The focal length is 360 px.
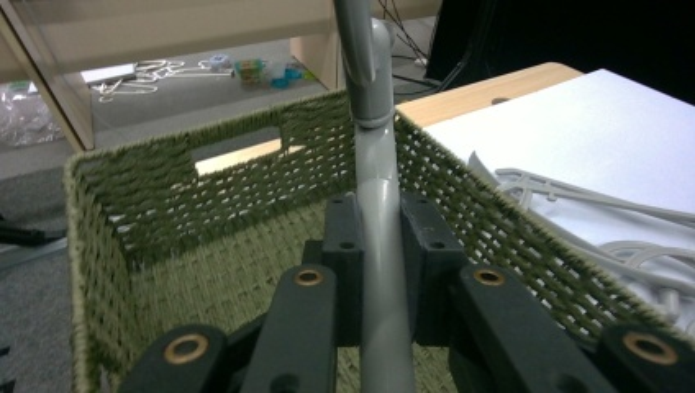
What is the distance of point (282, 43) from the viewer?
229.2 centimetres

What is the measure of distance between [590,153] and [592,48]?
0.90m

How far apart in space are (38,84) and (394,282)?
64.31 inches

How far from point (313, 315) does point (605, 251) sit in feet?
1.27

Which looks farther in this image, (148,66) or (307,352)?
(148,66)

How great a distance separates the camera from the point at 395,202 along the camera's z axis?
0.11 metres

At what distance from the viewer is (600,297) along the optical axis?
0.20m

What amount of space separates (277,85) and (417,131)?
1.77 m

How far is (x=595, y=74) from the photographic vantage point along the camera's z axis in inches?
25.98

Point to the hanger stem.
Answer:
(377,246)

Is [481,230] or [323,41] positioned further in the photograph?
[323,41]

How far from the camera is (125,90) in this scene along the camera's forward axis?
1.84 m

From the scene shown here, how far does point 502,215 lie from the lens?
0.797 ft

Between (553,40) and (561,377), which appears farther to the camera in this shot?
(553,40)

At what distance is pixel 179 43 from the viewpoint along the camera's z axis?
1.42m

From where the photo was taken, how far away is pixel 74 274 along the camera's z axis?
186mm

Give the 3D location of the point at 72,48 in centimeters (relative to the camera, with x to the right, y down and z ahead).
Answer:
(-98.9, -53.4, 126.8)

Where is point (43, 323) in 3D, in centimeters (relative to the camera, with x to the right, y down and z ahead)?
(-76.6, 32.0, 88.9)
